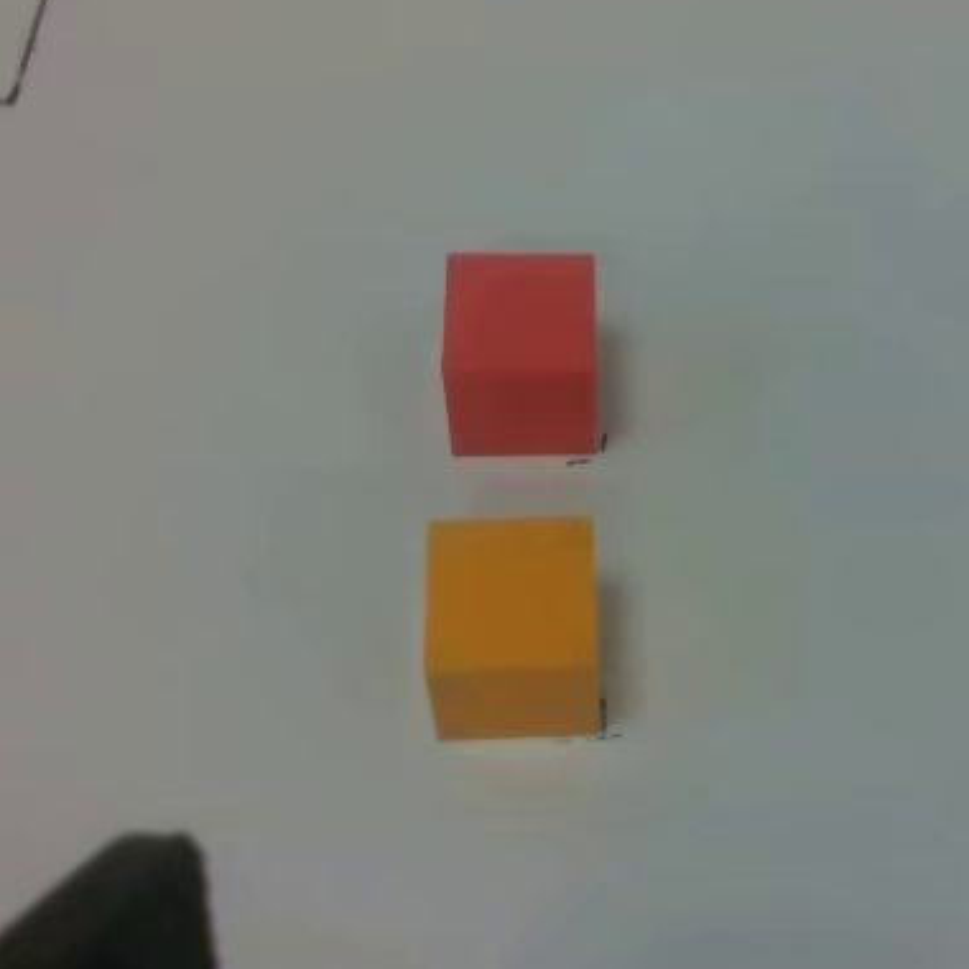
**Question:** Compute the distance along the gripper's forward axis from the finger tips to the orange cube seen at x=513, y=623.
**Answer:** Roughly 22.7 centimetres.

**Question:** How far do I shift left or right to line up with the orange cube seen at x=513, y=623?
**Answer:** 2.8 centimetres left.

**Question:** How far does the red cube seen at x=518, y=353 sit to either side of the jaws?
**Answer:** 2.9 centimetres left.

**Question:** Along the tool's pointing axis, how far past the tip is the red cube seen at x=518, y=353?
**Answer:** Roughly 29.6 centimetres.

